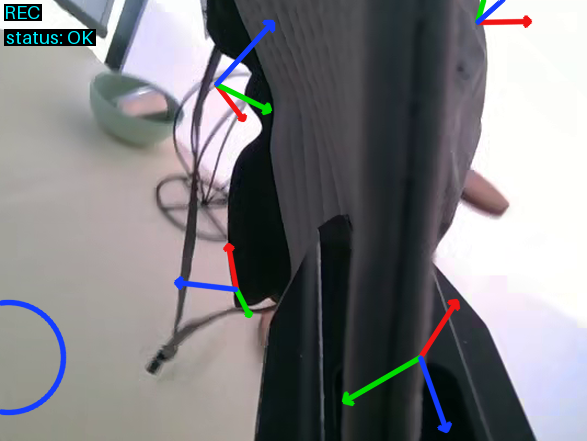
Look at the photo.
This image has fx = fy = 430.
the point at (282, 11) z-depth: 11.6 cm
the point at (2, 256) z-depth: 38.0 cm
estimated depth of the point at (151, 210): 54.4 cm
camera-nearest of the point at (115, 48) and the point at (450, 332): the point at (450, 332)
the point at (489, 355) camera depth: 6.5 cm
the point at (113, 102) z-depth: 60.9 cm
